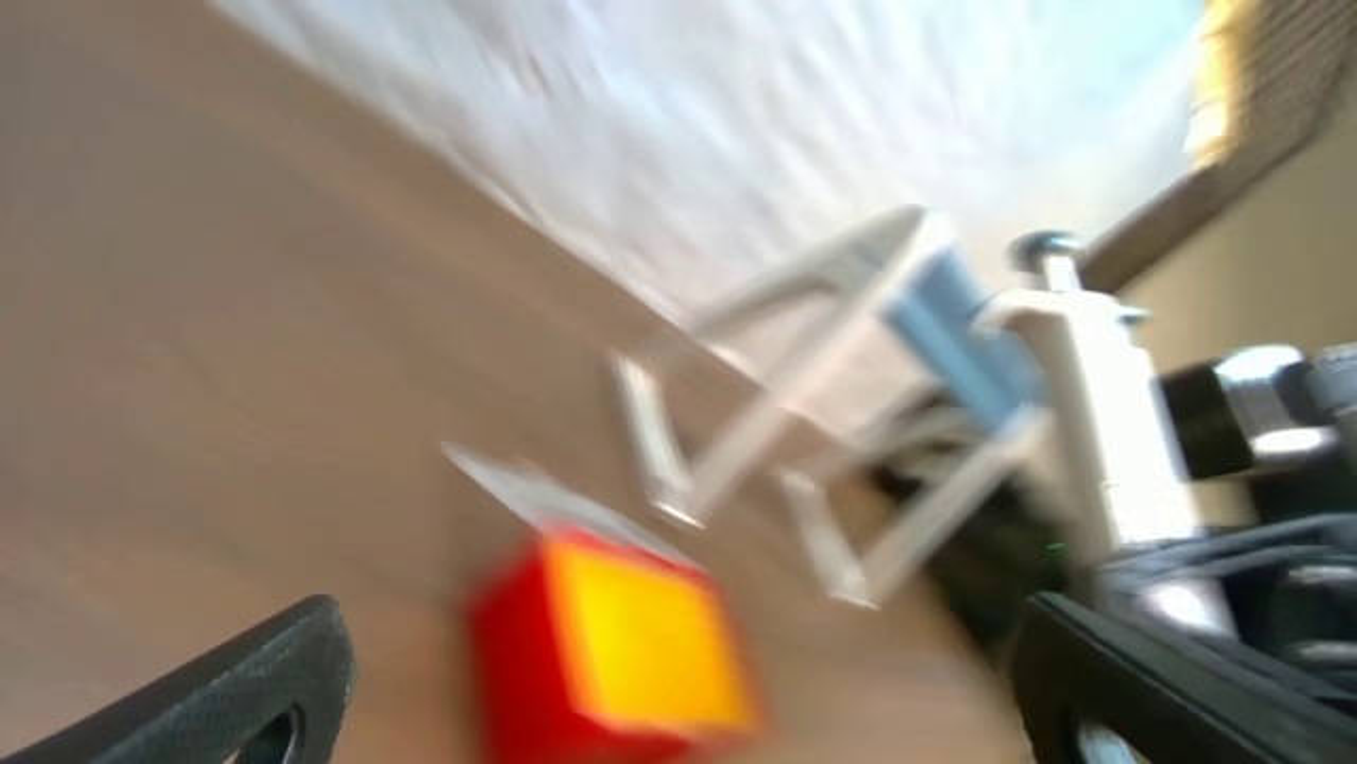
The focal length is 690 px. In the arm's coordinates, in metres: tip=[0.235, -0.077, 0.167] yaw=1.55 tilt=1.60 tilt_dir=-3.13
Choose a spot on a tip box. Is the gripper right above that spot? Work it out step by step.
Tip box: at (615, 658)
Going straight down, the gripper lands: below the picture
Error right in the picture ≈ 0.089 m
Error up in the picture ≈ 0.132 m
Picture right, in the arm's axes = (cos(yaw), sin(yaw)) = (cos(1.55), sin(1.55)) = (0.021, 1.000)
Picture up, in the arm's axes = (-sin(yaw), cos(yaw)) = (-1.000, 0.021)
Move = error right × picture right + error up × picture up = 0.089 × (0.021, 1.000) + 0.132 × (-1.000, 0.021) = (-0.130, 0.092) m
Goal = tip + move = (0.235, -0.077) + (-0.130, 0.092) = (0.105, 0.015) m
Length of the move = √((-0.130)² + 0.092²) = 0.159 m
Lined up (within 0.02 m)? 0.159 ≥ 0.02, so no
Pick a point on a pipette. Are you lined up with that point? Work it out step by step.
Pipette: at (1114, 433)
Going straight down, the gripper lands: below the picture
Error right in the picture ≈ 0.140 m
Error up in the picture ≈ 0.160 m
Picture right, in the arm's axes = (cos(yaw), sin(yaw)) = (cos(1.55), sin(1.55)) = (0.021, 1.000)
Picture up, in the arm's axes = (-sin(yaw), cos(yaw)) = (-1.000, 0.021)
Move = error right × picture right + error up × picture up = 0.140 × (0.021, 1.000) + 0.160 × (-1.000, 0.021) = (-0.157, 0.143) m
Goal = tip + move = (0.235, -0.077) + (-0.157, 0.143) = (0.078, 0.066) m
Length of the move = √((-0.157)² + 0.143²) = 0.212 m
Lined up (within 0.02 m)? 0.212 ≥ 0.02, so no
